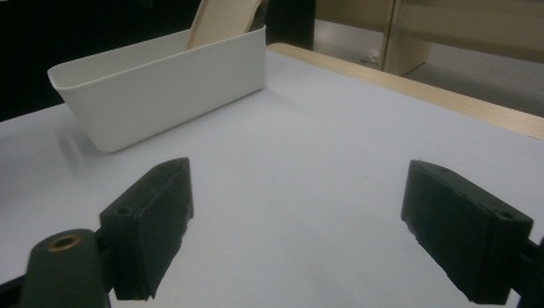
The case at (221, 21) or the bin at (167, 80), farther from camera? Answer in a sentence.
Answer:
My answer is the case.
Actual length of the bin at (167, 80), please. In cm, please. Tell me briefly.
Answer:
25.9 cm.
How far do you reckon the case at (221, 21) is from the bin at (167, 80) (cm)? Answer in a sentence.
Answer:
That's roughly 16.0 cm.
